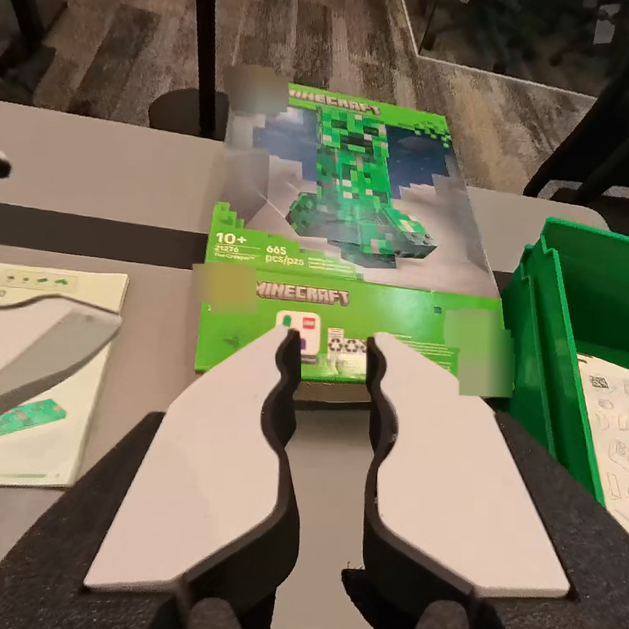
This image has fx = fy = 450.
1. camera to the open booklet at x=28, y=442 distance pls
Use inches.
11.3 inches
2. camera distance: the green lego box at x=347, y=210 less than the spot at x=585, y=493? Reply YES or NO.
NO
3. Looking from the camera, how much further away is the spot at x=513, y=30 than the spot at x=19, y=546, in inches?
95.2 inches
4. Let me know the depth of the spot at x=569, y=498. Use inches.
2.8 inches
